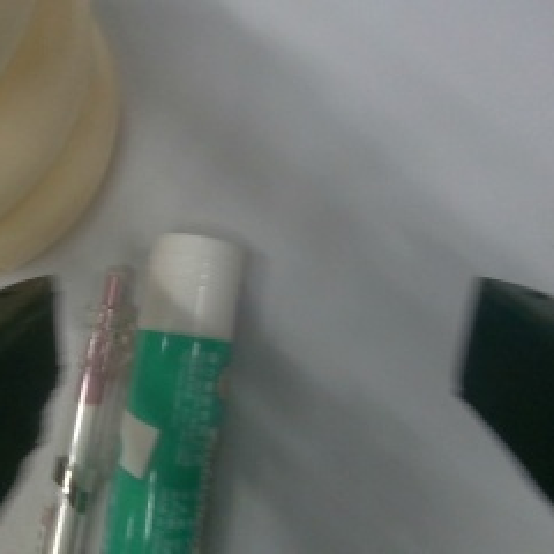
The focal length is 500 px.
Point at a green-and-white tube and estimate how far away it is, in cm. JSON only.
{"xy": [174, 407], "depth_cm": 12.2}
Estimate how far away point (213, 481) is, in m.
0.142
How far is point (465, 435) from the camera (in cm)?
14.3
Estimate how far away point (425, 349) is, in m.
0.147
